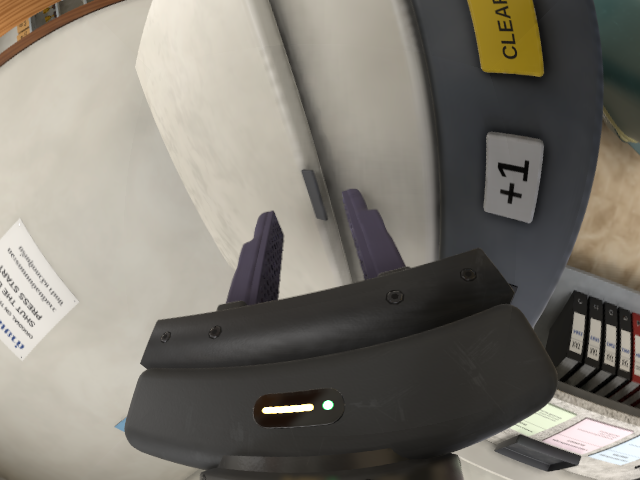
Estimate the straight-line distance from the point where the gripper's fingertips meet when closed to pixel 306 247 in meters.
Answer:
0.08

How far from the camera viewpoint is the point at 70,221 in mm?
422

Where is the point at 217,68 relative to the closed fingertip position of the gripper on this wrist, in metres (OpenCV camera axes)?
(-0.077, -0.122, 0.004)

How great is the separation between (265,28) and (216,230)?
42.5 centimetres

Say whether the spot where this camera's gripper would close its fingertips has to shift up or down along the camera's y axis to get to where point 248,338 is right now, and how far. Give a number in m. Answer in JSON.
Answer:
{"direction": "down", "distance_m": 0.041}

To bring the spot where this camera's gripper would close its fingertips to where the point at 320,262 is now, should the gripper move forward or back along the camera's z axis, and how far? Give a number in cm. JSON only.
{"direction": "forward", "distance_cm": 7.4}

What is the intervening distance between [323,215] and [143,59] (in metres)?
0.42

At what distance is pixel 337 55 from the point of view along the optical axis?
0.12 m

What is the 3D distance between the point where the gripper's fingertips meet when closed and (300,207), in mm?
44

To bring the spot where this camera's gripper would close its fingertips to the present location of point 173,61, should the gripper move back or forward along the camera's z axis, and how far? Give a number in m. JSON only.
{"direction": "forward", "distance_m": 0.047}

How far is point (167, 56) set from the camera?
202 millimetres

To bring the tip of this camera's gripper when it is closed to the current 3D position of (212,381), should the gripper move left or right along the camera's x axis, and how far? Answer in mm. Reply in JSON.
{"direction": "left", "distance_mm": 21}

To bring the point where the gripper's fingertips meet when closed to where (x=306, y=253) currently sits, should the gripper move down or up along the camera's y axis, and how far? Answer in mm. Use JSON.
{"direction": "down", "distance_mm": 29}

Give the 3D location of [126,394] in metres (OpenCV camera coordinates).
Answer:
(-0.714, 0.570, 0.599)

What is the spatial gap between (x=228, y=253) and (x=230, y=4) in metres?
0.48

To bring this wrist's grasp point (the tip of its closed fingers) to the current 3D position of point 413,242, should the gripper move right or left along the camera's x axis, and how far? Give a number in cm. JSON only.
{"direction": "right", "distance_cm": 7.0}

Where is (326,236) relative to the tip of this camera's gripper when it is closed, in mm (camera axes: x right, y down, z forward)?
(10, 13, 48)

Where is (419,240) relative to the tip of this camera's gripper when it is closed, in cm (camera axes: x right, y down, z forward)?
(7.2, 1.6, 0.8)

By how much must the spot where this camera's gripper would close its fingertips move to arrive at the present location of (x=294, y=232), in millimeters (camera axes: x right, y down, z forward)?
(-18, 9, 76)

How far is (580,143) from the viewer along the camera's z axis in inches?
2.30
